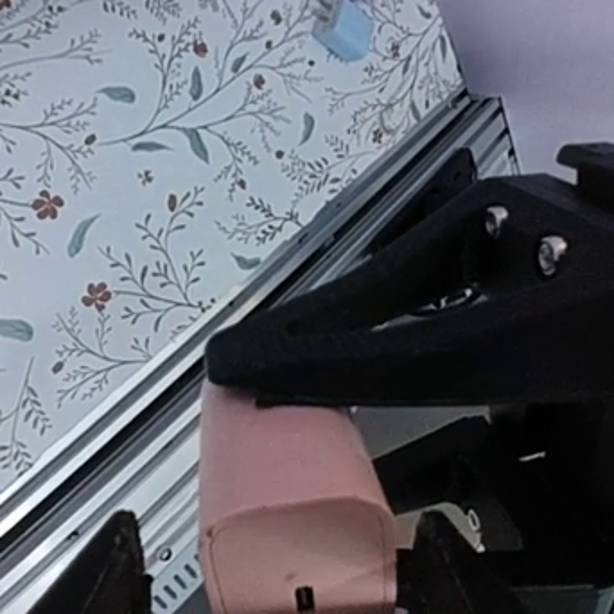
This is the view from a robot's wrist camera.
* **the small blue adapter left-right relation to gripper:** right
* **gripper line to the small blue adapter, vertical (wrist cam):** 3.5 cm up
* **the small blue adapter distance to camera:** 46.9 cm
